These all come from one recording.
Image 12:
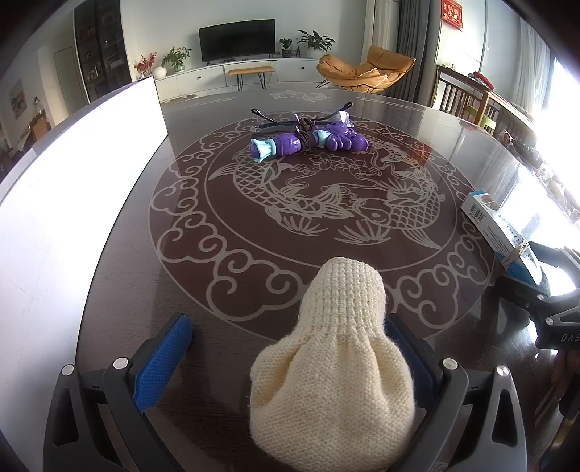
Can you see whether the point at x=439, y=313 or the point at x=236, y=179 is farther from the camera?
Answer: The point at x=236, y=179.
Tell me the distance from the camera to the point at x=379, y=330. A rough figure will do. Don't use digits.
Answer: Seventy-seven millimetres.
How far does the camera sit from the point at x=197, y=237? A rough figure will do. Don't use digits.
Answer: One hundred fifty-three millimetres.
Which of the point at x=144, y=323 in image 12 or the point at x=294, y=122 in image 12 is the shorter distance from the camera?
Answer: The point at x=144, y=323 in image 12.
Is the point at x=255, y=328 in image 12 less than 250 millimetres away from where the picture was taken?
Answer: Yes.
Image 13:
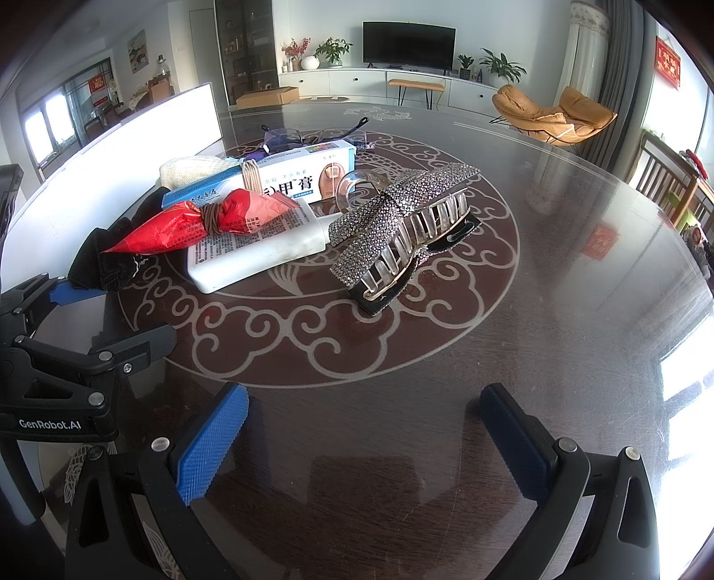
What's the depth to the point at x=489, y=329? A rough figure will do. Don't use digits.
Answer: One hundred thirty-six millimetres.
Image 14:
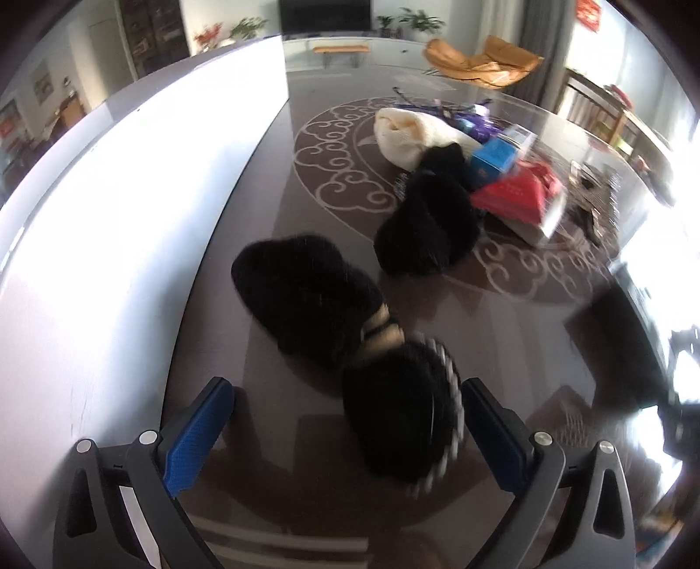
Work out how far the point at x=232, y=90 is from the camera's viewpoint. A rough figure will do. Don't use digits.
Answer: One hundred sixty millimetres.
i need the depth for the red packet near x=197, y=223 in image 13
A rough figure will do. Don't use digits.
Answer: One hundred thirty-eight millimetres.
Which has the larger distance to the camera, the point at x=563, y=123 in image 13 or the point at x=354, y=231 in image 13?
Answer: The point at x=563, y=123 in image 13.
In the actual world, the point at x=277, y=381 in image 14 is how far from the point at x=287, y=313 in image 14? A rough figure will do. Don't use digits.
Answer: Forty-seven millimetres.
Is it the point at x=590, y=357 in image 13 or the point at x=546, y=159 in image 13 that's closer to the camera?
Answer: The point at x=590, y=357 in image 13.
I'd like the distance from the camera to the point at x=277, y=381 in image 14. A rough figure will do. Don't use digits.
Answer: One hundred thirty-nine millimetres.
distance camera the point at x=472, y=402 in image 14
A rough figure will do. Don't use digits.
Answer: Ninety-eight millimetres.
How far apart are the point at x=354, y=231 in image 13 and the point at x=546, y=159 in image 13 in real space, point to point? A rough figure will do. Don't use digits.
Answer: Three hundred eighty-seven millimetres.
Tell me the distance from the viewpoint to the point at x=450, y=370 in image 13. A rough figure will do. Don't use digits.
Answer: One hundred twenty-four millimetres.
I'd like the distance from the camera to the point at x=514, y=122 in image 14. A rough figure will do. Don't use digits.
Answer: Three hundred twenty-three millimetres.
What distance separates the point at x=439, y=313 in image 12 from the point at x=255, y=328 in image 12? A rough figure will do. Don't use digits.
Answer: One hundred sixteen millimetres.
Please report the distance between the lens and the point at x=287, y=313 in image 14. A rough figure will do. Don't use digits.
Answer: One hundred thirteen millimetres.
